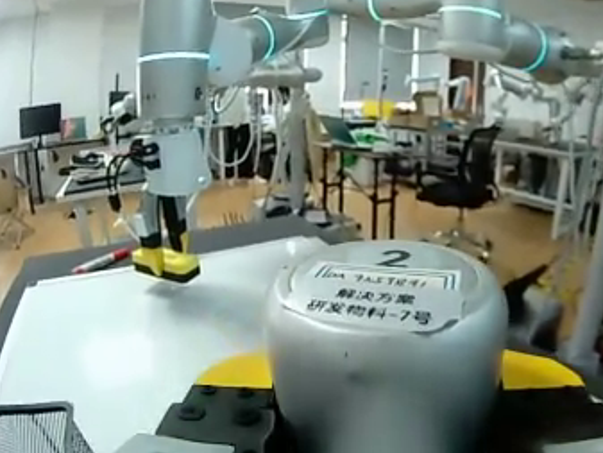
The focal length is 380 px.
Question: Depth of the spot at pixel x=346, y=67 from the viewer?
1) 274.7 cm
2) 491.7 cm
Answer: 2

Question: Depth of the spot at pixel x=154, y=244 from the viewer?
1) 95.5 cm
2) 50.5 cm
Answer: 2

Question: Depth of the spot at pixel x=403, y=6 from the viewer?
1) 102.8 cm
2) 64.2 cm
3) 40.1 cm
4) 164.6 cm
Answer: 2

